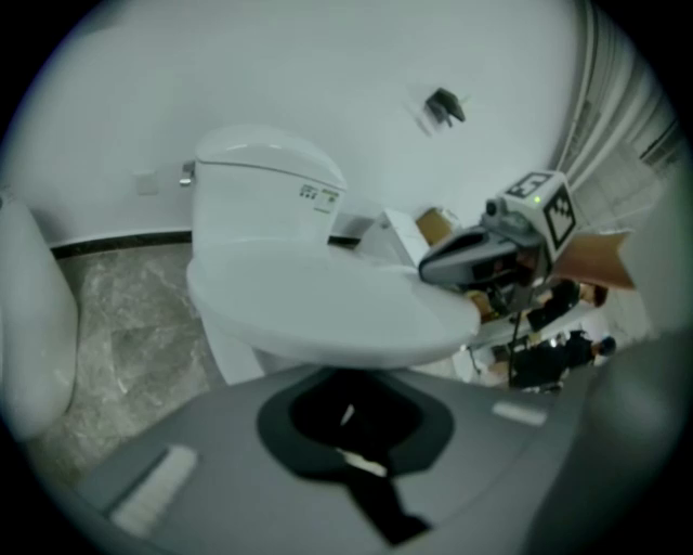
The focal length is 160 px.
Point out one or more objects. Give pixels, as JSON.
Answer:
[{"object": "lid", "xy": [325, 305]}]

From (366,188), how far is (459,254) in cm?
84.8

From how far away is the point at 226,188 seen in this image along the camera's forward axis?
10.22 inches

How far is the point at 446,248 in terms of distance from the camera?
17.6 centimetres

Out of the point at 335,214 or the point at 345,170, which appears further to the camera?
the point at 345,170

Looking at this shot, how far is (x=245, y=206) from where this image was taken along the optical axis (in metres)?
0.317

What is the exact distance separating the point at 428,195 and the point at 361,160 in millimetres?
726

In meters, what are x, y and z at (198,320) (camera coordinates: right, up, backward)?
(-0.626, -0.174, -0.526)

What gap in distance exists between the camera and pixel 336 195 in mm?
418

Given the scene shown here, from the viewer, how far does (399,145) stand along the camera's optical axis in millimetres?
635

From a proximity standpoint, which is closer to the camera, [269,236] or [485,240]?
[485,240]

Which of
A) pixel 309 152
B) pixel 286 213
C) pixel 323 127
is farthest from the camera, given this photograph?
pixel 323 127

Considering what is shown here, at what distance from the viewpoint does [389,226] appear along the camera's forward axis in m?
0.840

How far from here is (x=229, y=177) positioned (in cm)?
24.6

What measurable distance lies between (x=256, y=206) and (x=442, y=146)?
1.002 m

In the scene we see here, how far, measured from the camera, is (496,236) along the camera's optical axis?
5.62 inches

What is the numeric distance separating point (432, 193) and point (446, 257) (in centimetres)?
126.5

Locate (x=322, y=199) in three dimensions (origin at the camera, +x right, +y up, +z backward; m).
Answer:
(-0.073, 0.214, -0.416)
